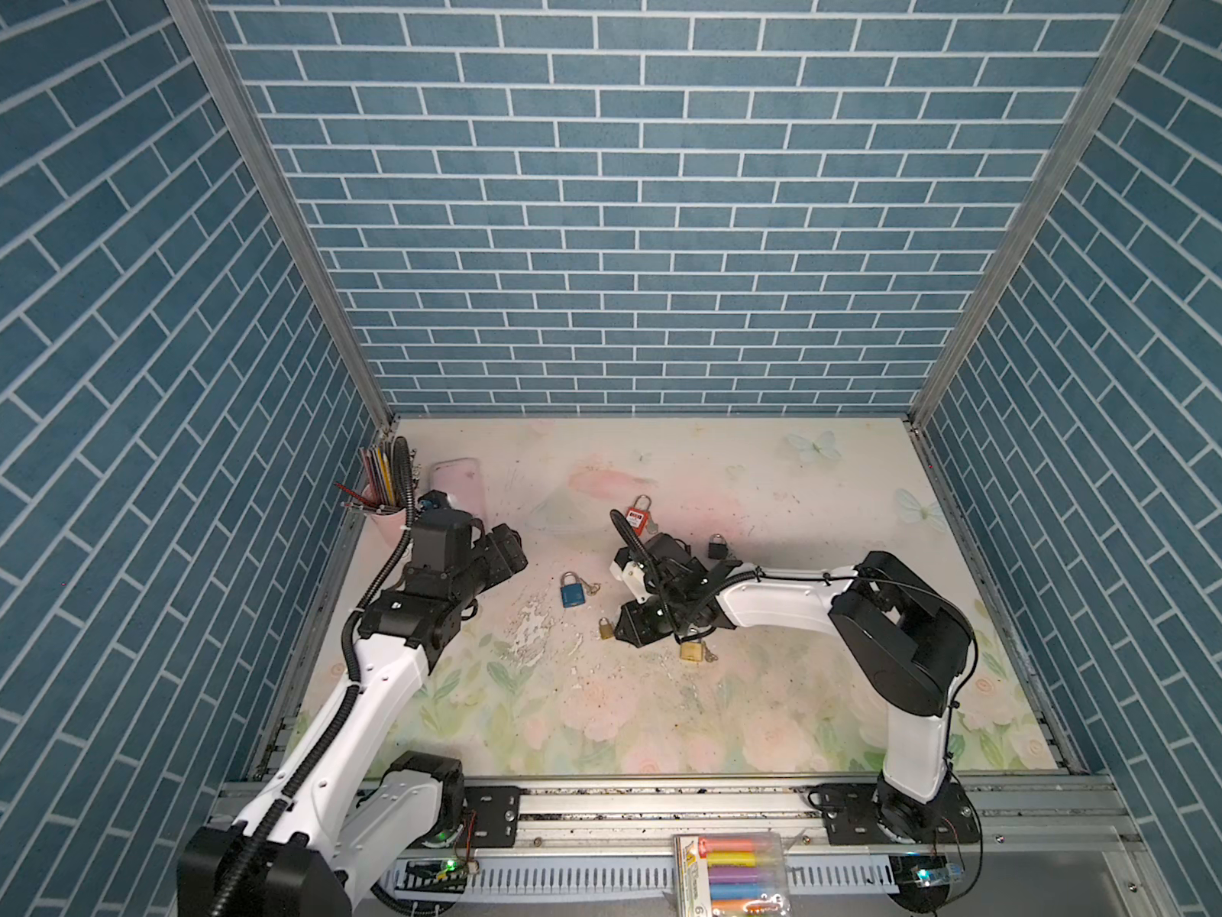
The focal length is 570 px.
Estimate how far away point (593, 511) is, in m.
1.075
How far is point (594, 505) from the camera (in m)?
1.081
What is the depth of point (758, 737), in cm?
80.2
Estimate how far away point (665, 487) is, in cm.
111.3
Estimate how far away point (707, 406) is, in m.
1.264
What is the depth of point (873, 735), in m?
0.806
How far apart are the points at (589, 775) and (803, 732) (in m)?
0.315
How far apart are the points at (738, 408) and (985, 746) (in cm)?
76.6
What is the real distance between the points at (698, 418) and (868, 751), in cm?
71.5
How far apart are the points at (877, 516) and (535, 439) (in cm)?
70.4
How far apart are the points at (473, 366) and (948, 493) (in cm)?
103.2
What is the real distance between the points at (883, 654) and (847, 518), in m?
0.622
